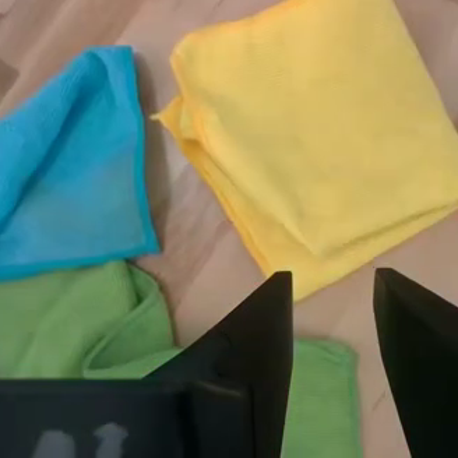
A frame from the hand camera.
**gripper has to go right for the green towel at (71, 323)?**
No.

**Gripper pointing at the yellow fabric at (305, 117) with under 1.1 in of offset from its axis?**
Yes.

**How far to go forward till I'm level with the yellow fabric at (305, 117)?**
16.4 cm.

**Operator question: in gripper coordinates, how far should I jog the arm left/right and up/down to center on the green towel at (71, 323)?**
Left by 13.8 cm / down by 9.6 cm.

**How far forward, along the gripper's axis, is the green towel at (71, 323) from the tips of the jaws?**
12.8 cm.

